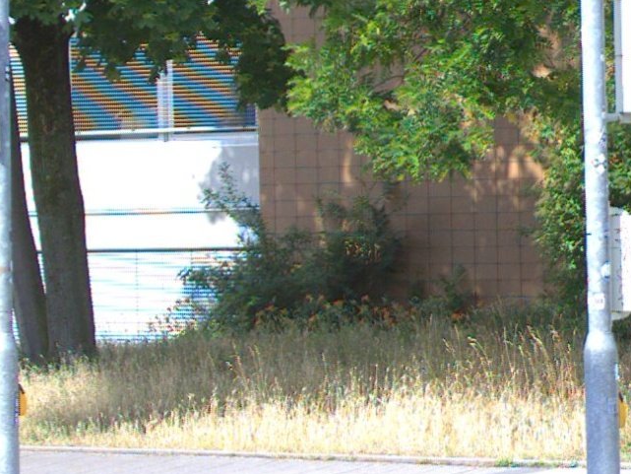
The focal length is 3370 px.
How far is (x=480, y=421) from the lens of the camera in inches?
985

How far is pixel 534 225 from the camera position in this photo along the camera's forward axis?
40.6m

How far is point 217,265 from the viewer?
140ft

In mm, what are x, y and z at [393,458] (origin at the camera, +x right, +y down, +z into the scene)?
(555, 1569, 24019)

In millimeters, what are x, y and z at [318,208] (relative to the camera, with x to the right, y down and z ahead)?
(42, -355, 41963)

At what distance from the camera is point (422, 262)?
4127cm

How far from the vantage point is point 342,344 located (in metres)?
33.4

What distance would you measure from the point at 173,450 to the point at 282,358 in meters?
6.99

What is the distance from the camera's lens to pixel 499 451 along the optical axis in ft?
79.0

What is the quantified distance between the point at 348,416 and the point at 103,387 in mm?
4277

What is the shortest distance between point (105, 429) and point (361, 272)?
14.0 m

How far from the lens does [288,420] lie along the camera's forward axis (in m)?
26.1

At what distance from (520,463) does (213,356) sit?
10182 millimetres

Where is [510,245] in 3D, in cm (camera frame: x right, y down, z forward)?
(235, 10, 4076)

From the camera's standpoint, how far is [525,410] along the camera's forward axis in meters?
25.4

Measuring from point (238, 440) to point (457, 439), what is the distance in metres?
2.06

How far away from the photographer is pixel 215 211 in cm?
4290

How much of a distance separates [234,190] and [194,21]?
690 inches
